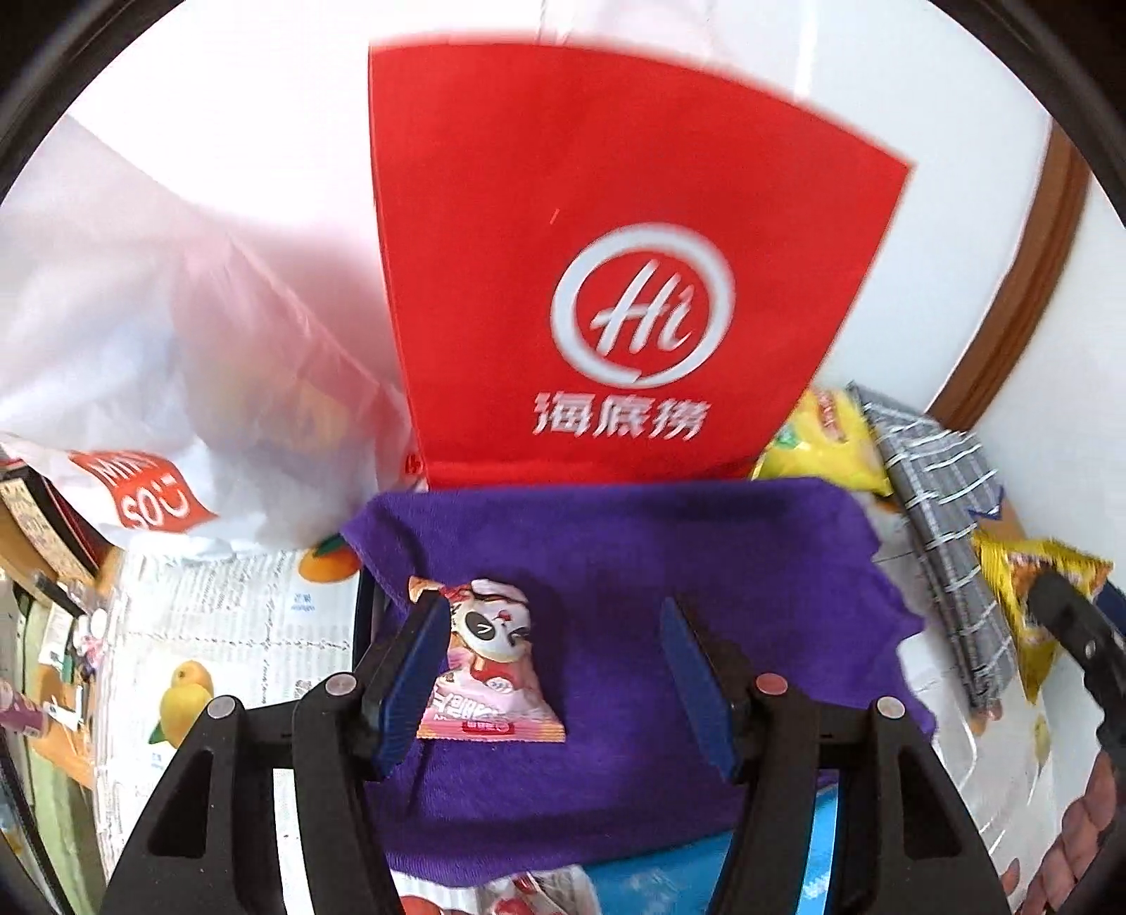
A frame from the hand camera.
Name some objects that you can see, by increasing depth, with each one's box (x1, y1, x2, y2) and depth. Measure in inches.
red paper bag: [369, 43, 909, 488]; 6.3 in
pink snack packet: [408, 576, 566, 742]; 7.0 in
purple towel: [343, 480, 933, 885]; 10.9 in

